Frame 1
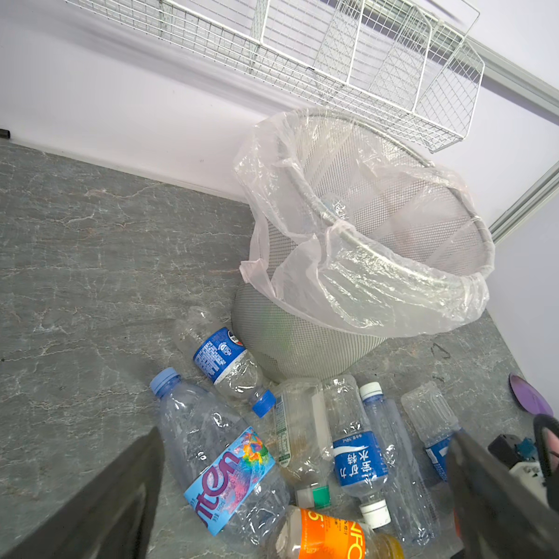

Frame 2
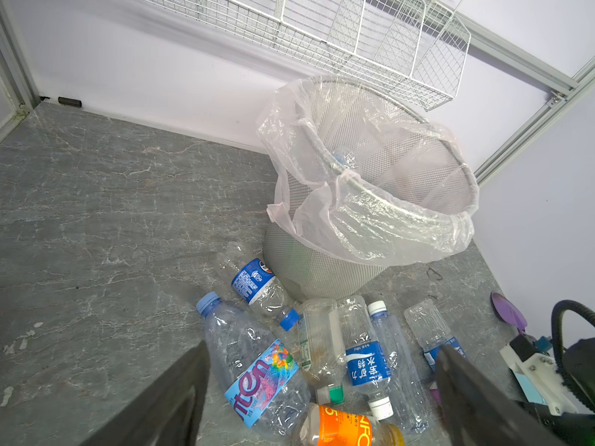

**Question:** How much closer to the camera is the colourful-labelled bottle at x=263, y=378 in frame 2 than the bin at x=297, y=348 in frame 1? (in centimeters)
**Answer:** 6.5 centimetres.

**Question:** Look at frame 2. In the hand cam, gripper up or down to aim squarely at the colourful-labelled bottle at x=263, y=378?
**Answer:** Down.

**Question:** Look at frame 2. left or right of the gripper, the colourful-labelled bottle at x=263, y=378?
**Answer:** Left.

